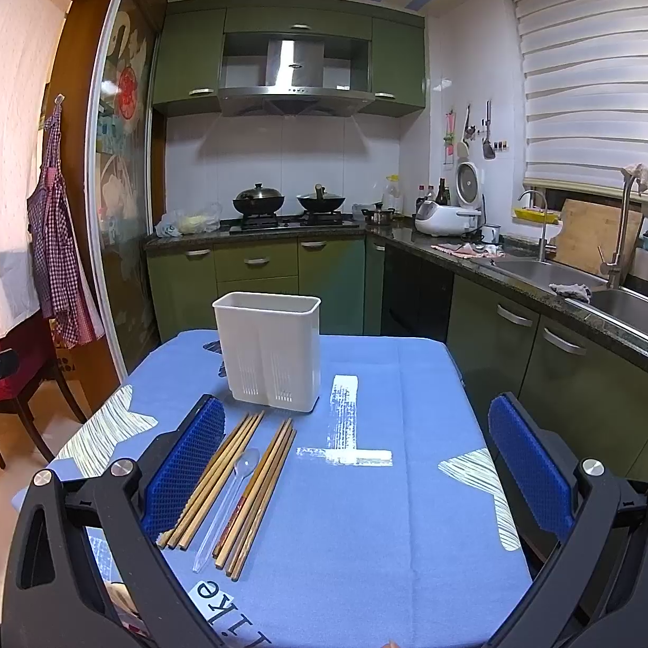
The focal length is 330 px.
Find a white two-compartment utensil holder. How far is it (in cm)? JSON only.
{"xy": [270, 349], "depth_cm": 41.8}
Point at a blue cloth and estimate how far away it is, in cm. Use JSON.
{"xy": [382, 516], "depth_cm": 28.8}
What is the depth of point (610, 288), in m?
0.833
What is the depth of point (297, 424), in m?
0.428
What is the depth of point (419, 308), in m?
1.349
